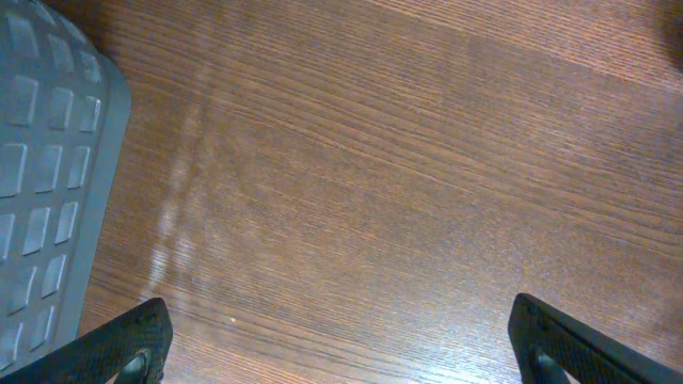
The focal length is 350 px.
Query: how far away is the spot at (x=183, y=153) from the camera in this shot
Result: 0.267 m
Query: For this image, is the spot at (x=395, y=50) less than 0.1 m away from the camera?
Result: no
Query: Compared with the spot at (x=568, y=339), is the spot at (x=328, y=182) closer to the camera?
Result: no
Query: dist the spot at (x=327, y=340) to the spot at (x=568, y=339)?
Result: 0.221 m
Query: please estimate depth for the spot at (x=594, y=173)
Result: 0.245 m
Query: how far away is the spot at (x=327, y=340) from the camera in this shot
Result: 0.267 m
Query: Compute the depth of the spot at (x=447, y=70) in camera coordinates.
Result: 0.249 m
